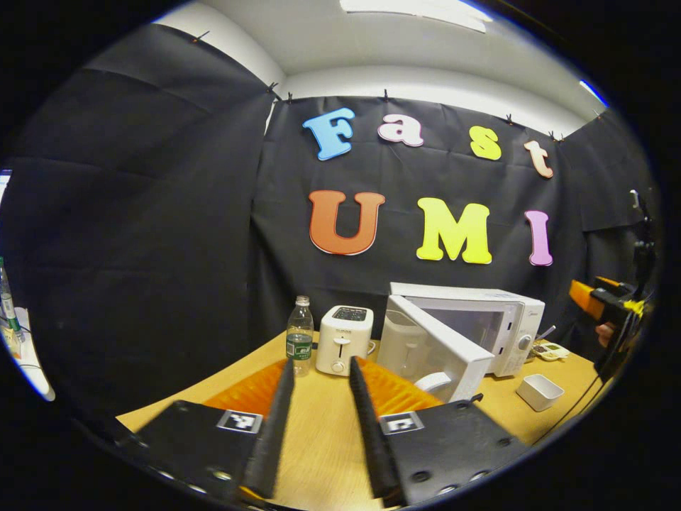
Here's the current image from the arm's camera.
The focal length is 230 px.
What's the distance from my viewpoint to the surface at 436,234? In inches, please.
33.5
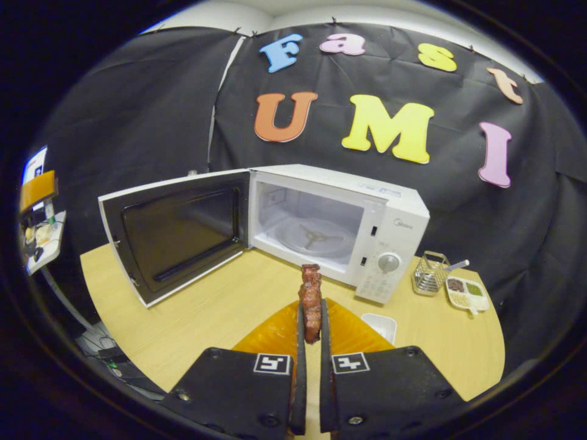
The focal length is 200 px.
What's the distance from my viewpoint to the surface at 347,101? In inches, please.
25.8
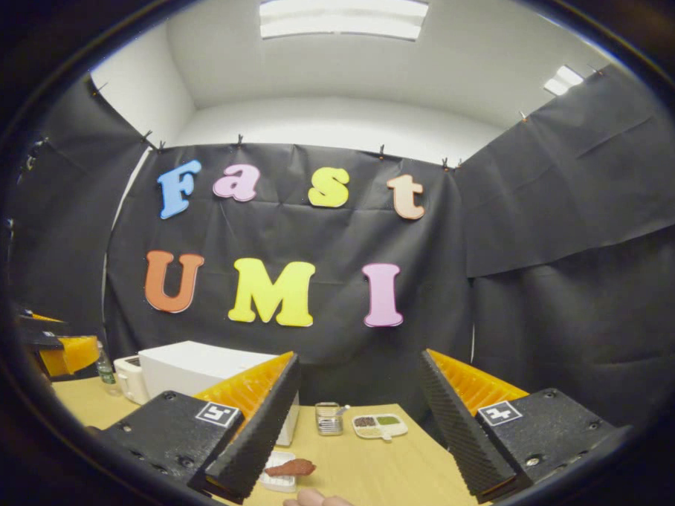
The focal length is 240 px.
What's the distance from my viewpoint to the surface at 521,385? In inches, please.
21.7
